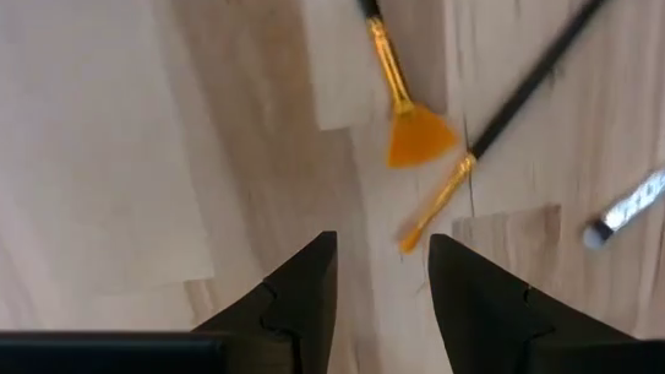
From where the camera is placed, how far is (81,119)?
12.3 centimetres

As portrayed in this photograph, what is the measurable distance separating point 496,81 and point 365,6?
0.051 meters

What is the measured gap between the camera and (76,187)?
129 millimetres

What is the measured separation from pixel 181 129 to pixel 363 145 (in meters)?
0.058

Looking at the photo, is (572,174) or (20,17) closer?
(20,17)

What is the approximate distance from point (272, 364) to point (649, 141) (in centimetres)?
16.4

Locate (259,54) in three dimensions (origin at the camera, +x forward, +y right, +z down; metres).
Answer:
(0.123, -0.022, -0.041)

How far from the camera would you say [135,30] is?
118mm

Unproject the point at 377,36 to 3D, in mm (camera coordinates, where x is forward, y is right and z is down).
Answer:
(123, 14, -47)

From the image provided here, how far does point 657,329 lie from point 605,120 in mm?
103

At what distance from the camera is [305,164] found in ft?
0.439

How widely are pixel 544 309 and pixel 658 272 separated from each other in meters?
0.142

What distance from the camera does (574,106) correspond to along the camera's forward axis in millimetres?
137

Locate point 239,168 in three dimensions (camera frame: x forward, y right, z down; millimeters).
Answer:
(132, -30, -6)

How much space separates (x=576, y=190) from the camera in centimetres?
14.6

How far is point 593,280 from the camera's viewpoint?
158 millimetres

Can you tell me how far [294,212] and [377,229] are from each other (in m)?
0.031

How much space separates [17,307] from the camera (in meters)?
0.138

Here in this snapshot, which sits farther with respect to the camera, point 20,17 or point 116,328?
point 116,328

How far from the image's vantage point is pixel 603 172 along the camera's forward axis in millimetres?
145
